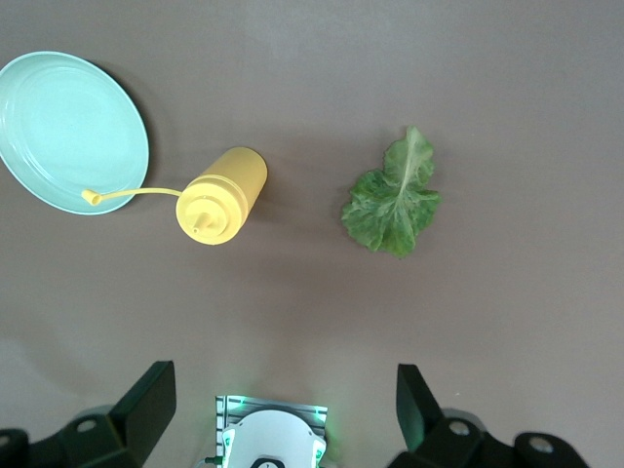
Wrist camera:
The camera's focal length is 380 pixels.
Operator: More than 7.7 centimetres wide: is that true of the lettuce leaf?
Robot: yes
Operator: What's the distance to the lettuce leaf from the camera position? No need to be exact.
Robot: about 48 centimetres
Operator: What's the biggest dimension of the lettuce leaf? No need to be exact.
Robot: about 15 centimetres
